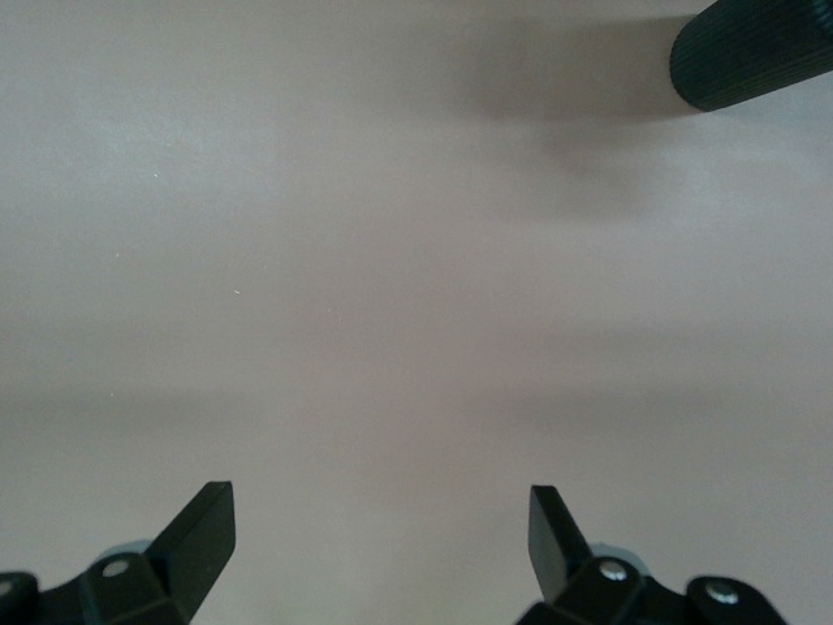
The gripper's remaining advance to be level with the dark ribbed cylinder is 10.2 in.
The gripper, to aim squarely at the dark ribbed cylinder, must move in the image up.
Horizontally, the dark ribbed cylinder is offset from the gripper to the right.
